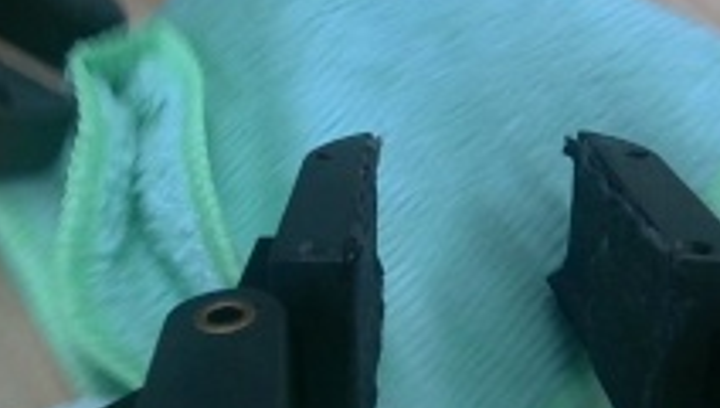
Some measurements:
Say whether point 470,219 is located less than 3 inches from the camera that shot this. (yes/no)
No
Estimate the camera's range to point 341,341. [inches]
2.9
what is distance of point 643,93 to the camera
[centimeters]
10.2
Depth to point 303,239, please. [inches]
2.9
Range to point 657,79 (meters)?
0.102
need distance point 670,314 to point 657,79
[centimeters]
4.6
